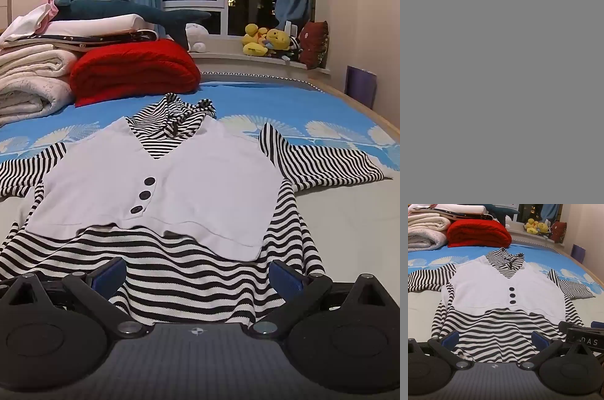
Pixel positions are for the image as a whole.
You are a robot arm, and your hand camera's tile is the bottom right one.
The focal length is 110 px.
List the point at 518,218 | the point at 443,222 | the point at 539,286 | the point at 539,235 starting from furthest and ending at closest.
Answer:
the point at 518,218
the point at 539,235
the point at 443,222
the point at 539,286

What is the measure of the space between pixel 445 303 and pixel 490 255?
1.662 feet

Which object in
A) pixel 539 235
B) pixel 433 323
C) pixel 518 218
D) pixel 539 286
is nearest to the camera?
pixel 433 323

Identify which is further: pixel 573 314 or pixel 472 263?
pixel 472 263

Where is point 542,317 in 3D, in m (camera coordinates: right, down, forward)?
(0.111, 0.046, 0.322)

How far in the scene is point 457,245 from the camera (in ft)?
2.581

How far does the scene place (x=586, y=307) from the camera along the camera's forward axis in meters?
0.433

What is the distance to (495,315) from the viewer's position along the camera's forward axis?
29.8 centimetres

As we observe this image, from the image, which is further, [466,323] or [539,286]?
[539,286]

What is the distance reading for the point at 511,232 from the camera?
123.3cm

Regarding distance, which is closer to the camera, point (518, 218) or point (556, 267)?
point (556, 267)

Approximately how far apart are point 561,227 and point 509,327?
164.4 cm

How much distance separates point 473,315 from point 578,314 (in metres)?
0.397

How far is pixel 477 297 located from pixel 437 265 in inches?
14.69

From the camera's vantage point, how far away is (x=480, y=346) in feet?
0.748

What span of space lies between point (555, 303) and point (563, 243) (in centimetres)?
148.0

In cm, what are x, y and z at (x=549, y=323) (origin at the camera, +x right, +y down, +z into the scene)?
(13.3, 6.3, 31.4)

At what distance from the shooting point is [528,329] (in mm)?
289

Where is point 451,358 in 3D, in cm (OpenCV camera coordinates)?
(-3.5, 3.7, 6.0)

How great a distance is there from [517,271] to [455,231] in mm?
624

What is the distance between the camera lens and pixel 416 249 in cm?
66.4

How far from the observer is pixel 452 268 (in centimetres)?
45.7

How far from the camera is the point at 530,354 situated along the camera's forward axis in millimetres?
228
